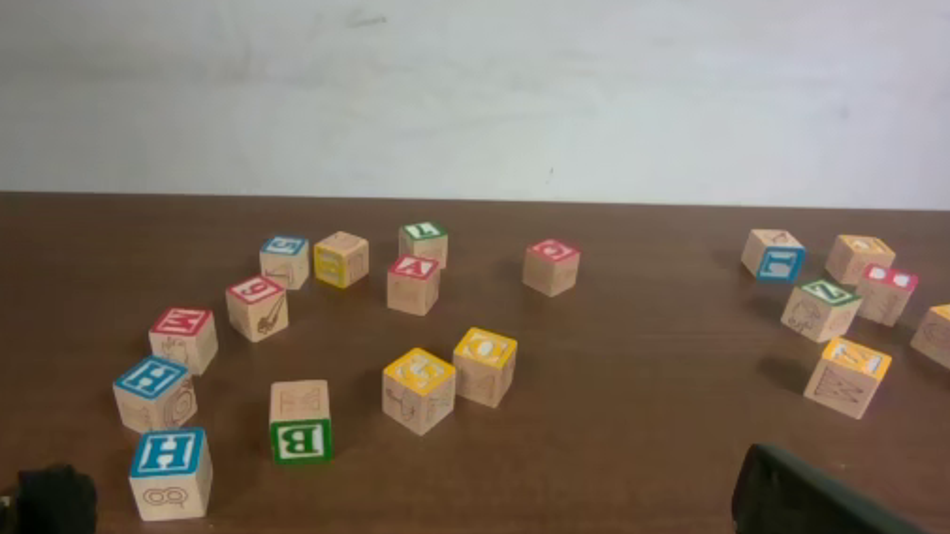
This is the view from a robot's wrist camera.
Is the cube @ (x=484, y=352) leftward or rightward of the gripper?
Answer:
right
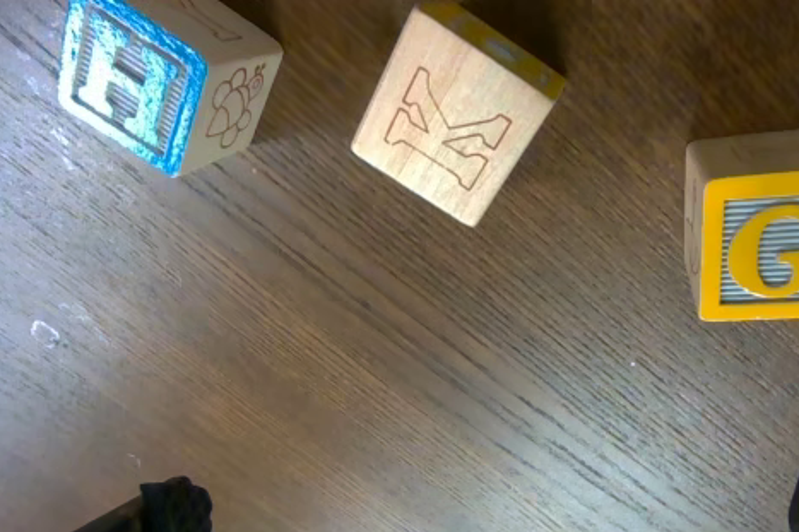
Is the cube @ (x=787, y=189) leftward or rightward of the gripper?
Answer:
right
